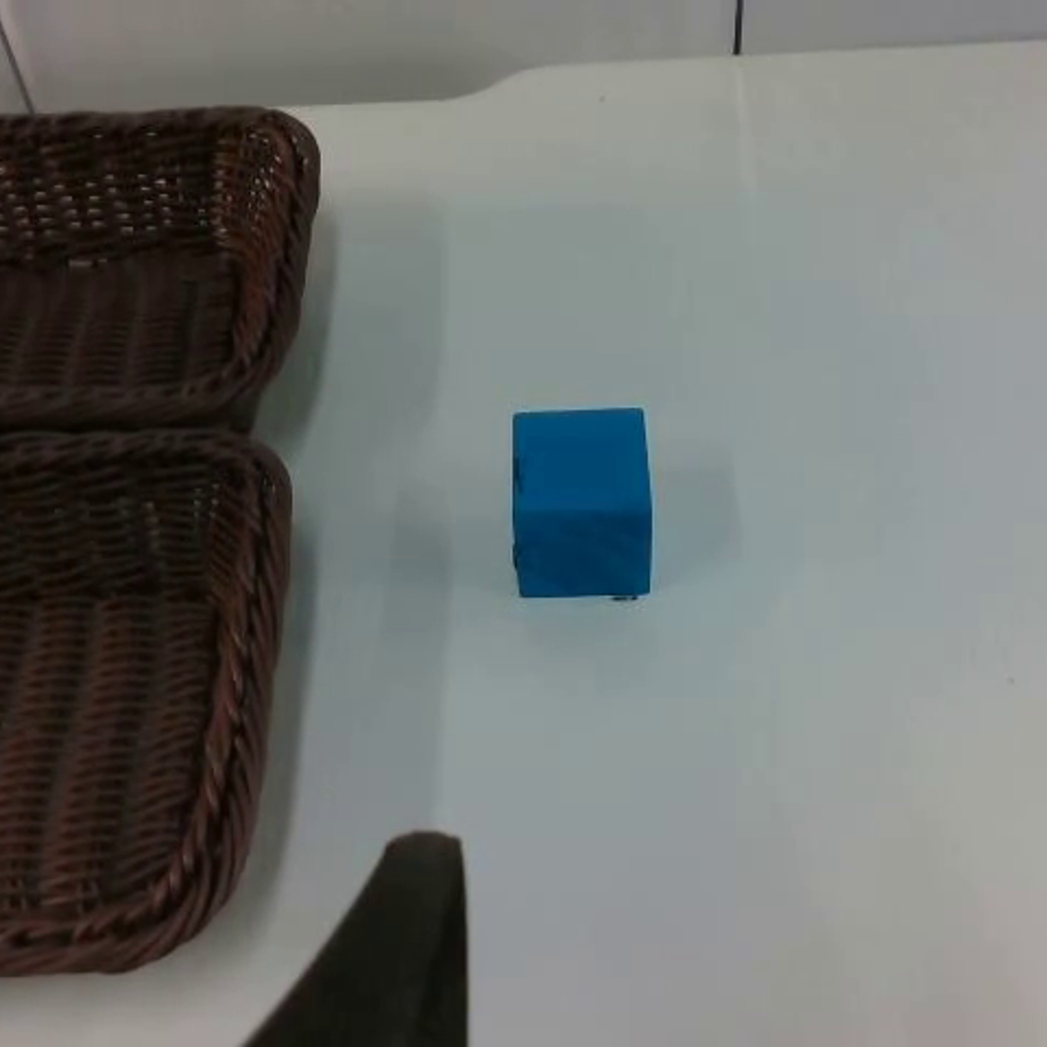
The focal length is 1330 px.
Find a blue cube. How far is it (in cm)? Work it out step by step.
Location: (579, 500)
Opposite edges: (583, 411), (583, 596)
Apparent size = 596 - 411 = 185 px
True size ≈ 6.7 cm
Depth = focal length × true size / apparent size = 1330 × 6.7 / 185 = 48.2 cm
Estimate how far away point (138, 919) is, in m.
0.349
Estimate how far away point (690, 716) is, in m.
0.450
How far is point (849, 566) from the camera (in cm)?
48.8
